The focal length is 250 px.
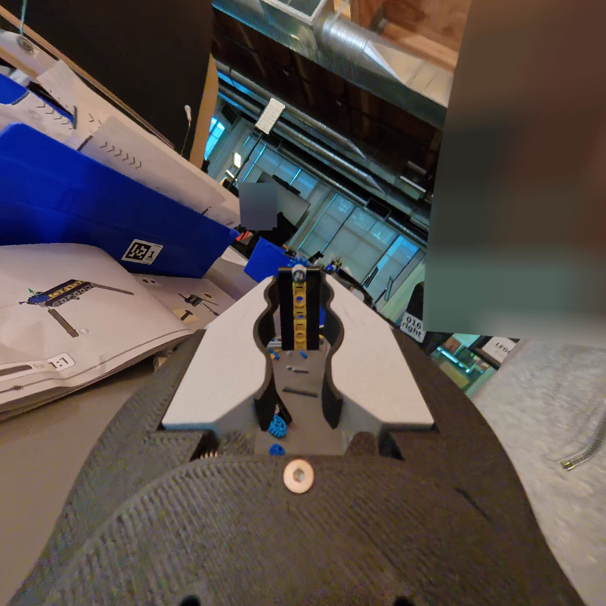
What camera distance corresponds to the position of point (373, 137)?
4.579 m

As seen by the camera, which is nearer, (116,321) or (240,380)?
(240,380)

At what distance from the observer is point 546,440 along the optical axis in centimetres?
20.5

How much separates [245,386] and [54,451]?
4.71 inches

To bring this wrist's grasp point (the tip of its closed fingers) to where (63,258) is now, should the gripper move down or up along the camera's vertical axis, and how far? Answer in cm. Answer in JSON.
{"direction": "up", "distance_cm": 2.0}

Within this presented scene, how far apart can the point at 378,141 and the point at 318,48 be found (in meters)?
2.289

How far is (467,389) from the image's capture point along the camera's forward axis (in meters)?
3.864

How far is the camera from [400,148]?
433.2cm

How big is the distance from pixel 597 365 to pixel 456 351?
5393 millimetres

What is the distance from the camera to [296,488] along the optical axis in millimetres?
52

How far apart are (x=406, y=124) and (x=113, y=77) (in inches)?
176.65

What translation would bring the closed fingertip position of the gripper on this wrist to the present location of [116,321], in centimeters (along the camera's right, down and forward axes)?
(-13.6, 2.8, 3.3)

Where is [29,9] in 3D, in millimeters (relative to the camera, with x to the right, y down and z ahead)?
(-278, -298, 258)

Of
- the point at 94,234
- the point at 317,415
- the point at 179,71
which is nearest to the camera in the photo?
the point at 94,234

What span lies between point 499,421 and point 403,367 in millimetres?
248

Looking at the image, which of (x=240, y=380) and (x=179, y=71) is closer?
(x=240, y=380)

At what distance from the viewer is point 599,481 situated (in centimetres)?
16.6

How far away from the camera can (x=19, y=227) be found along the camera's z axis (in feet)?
0.633

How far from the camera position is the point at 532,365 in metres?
0.256

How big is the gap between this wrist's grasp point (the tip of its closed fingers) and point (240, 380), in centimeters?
8.8

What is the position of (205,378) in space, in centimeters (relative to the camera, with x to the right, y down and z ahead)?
(-2.9, 2.2, 7.5)

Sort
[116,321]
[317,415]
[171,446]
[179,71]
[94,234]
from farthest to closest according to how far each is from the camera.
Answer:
1. [179,71]
2. [317,415]
3. [94,234]
4. [116,321]
5. [171,446]

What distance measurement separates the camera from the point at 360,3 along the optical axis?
8.315ft

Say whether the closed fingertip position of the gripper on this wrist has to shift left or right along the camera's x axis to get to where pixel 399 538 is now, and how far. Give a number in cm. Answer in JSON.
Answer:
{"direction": "right", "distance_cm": 1.6}

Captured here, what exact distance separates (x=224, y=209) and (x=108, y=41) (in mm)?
249

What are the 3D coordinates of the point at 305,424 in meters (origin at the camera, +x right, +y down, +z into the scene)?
(0.002, 0.127, 0.264)

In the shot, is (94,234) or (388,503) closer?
(388,503)
